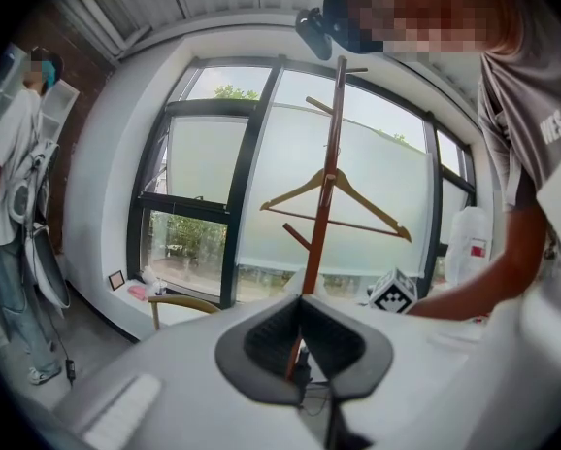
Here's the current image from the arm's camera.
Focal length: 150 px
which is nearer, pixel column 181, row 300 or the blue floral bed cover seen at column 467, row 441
I can't see the blue floral bed cover here.

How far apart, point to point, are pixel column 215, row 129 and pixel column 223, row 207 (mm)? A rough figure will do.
691 millimetres.

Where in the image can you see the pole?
column 327, row 168

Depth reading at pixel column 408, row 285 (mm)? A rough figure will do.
221 millimetres.

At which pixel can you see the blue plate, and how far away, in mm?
This image doesn't seem to have a blue plate in it.

